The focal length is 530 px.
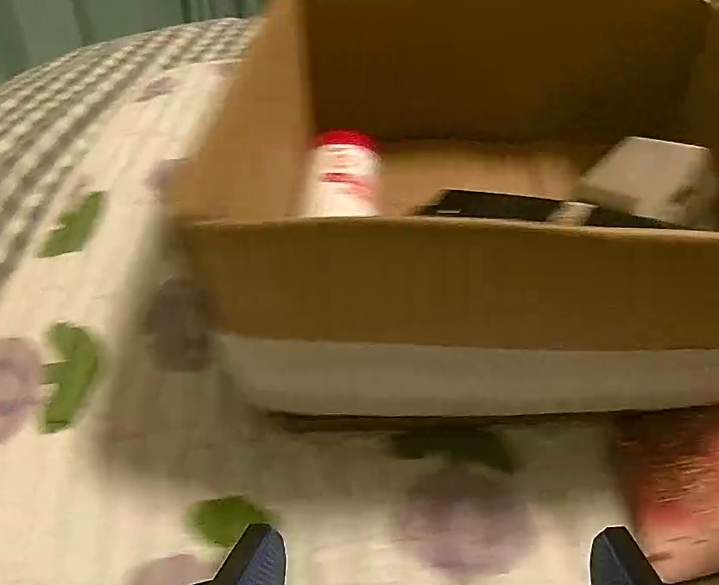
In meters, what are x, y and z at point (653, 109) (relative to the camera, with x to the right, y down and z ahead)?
(0.166, -0.117, 0.267)

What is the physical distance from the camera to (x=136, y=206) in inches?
10.20

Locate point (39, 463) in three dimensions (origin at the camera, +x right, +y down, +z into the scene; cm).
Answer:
(-11.7, 5.4, 15.9)

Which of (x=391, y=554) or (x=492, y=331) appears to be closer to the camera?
(x=492, y=331)

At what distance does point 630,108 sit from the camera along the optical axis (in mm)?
270

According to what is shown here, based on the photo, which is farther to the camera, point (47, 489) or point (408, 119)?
point (408, 119)

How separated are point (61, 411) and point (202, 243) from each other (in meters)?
0.112

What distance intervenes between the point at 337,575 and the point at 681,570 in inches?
4.61

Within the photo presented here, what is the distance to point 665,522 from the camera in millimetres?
149

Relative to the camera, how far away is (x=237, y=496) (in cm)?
17.1

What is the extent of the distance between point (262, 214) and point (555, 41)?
183 mm

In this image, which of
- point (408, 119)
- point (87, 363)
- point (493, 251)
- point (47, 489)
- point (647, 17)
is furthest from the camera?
point (408, 119)

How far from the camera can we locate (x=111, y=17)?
1.379 metres

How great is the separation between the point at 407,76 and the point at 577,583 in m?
0.251

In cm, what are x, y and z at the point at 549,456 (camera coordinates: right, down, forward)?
(6.8, 5.8, 17.7)

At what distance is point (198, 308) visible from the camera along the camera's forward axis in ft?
0.731

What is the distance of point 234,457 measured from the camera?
0.181 meters

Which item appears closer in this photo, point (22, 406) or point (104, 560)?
point (104, 560)

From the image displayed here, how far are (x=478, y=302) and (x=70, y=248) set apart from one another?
0.200 meters

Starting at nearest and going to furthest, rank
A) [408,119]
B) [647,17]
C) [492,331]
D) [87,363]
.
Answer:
[492,331], [87,363], [647,17], [408,119]

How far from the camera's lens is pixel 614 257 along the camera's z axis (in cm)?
10.7

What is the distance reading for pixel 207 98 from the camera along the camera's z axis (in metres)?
0.342

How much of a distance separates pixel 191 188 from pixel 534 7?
0.206 meters
